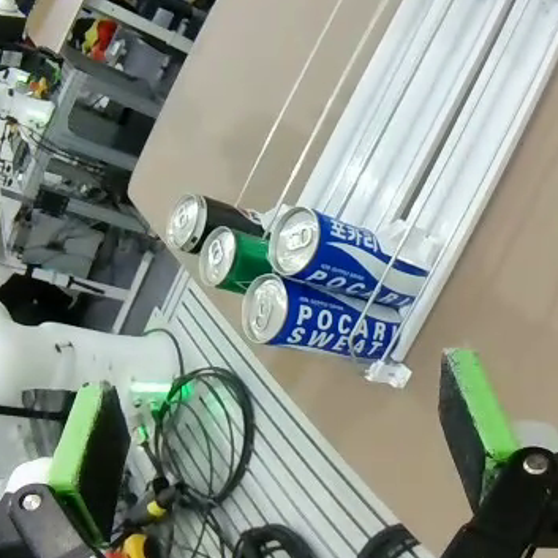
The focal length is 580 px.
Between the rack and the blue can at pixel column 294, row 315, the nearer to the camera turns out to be the blue can.
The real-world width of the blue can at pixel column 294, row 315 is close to 45 millimetres.
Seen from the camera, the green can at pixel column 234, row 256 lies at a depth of 461 millimetres.
